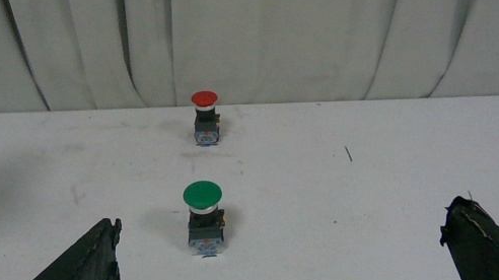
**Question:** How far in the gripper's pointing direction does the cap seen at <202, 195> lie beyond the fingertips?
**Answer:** 0.231 m

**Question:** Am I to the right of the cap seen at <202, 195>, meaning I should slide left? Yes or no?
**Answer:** yes

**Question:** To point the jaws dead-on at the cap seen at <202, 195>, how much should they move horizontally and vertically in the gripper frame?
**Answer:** 0.039 m left, 0.181 m down

